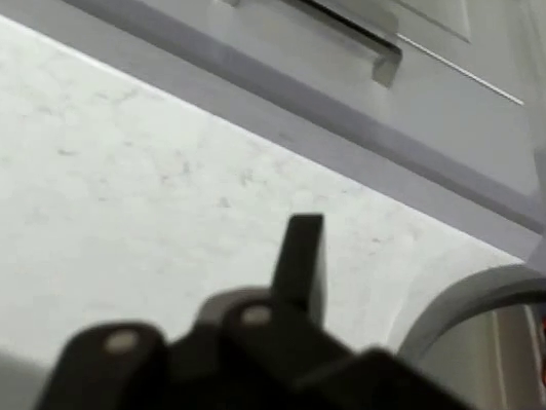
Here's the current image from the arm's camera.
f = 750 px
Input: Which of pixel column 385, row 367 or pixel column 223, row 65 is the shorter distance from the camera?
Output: pixel column 385, row 367
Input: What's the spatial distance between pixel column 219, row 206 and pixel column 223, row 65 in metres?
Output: 0.090 metres
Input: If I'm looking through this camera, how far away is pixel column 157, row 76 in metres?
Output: 0.413 metres
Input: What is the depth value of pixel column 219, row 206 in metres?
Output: 0.458 metres
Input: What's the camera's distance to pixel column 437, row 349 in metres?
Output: 0.453 metres
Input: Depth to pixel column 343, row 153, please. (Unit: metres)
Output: 0.445 metres
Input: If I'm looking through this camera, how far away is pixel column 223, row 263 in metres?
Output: 0.493 metres
